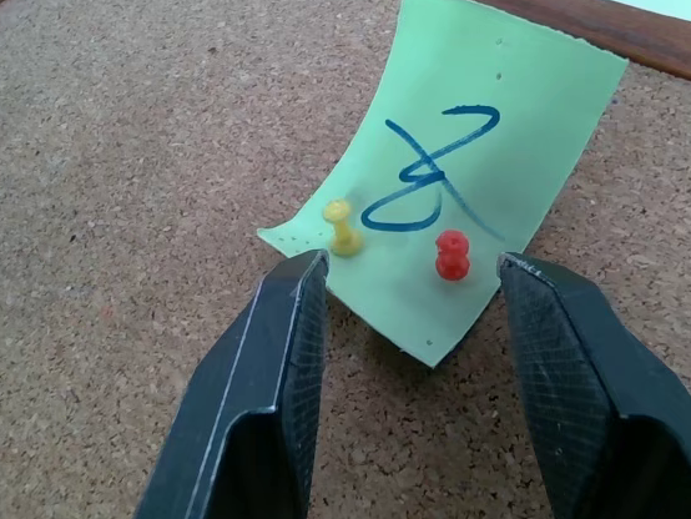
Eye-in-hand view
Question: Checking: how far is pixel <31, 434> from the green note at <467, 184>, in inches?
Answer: 4.7

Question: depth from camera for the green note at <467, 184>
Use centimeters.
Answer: 12.2

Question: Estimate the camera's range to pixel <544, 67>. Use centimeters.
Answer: 11.4

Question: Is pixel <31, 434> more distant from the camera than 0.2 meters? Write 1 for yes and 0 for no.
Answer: 0

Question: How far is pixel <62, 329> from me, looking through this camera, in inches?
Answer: 5.1

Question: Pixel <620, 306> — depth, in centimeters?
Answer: 10.4

